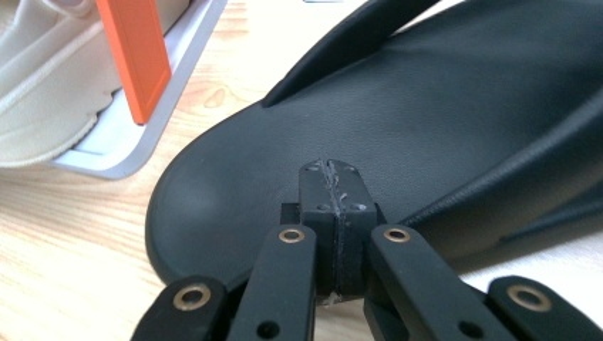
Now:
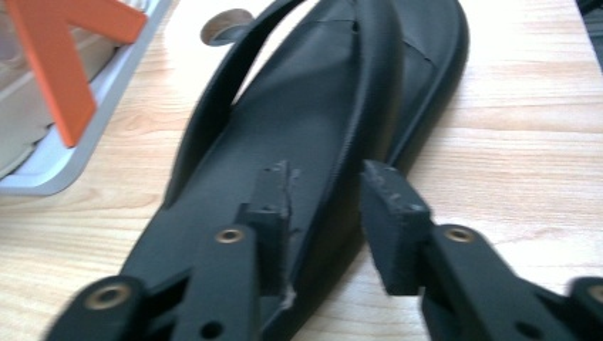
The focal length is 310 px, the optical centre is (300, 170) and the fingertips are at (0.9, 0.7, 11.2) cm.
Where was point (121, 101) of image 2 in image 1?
[198, 67]
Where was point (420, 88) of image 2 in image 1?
out of view
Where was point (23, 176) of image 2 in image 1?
[86, 154]
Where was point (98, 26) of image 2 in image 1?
out of view
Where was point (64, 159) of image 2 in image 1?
[133, 139]
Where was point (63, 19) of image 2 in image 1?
out of view
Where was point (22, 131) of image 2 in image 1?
[85, 98]
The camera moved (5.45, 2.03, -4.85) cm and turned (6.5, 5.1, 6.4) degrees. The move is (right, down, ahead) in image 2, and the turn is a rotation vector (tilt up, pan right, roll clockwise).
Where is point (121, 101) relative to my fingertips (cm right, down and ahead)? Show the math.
Same point in image 1: (198, 67)
Lens distortion: small
Without the rotation = (198, 67) rotated by (-6.5, -5.1, -6.4) degrees = (161, 115)
Parallax in x = 161 - 121 = 40 px
Pixels from centre = 161 - 300 = -139 px
Depth = (focal length × move right - pixels from centre × move ahead) / parallax = (310 × 5.45 - (-139) × (-4.85)) / 40 = (1689.5 - 674.15) / 40 = 1015.35 / 40 = 25.4 cm
Right of the camera ≈ -14.8 cm
Down from the camera ≈ -5.7 cm
From the fingertips = (right, down, depth) - fingertips = (-14.8, -5.7, 25.4) - (0.9, 0.7, 11.2) = (-15.7, -6.4, 14.2) cm
Would closing now pinch that exact spot? no
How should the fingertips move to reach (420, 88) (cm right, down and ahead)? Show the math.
Same point in image 1: out of view, so can't triangulate
Estimated depth ≈ 16.6 cm
Right of the camera = (x - centre x) × depth / focal length = (420 - 300) × 16.6 / 310 = 6.4 cm
Down from the camera = (y - centre y) × depth / focal length = (88 - 170) × 16.6 / 310 = -4.4 cm
From the fingertips = (right, down, depth) - fingertips = (6.4, -4.4, 16.6) - (0.9, 0.7, 11.2) = (5.5, -5.1, 5.4) cm
Would closing now pinch that exact spot? no
